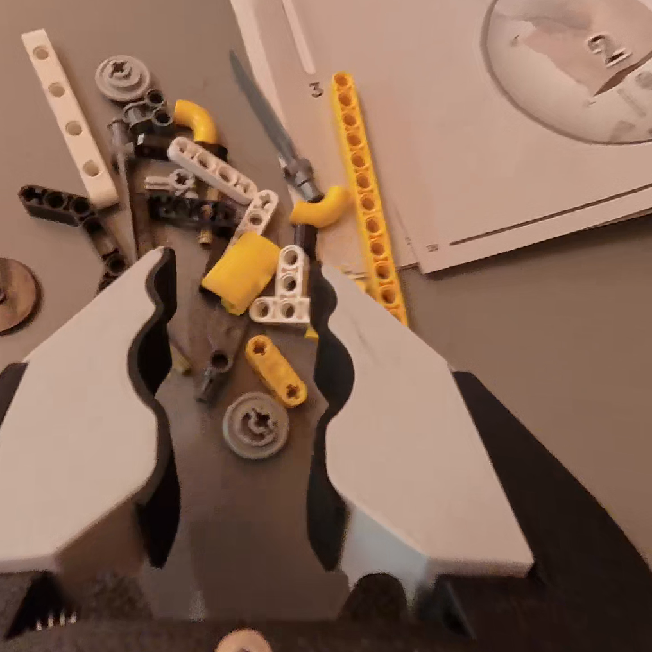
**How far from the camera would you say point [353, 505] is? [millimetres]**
72 millimeters.

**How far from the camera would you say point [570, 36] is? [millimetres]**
202 millimeters.

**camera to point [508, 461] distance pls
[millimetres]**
81 millimeters.

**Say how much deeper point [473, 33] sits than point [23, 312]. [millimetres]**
60 millimeters.

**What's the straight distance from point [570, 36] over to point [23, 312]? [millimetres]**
214 millimeters.

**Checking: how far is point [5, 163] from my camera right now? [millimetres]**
155 millimeters.

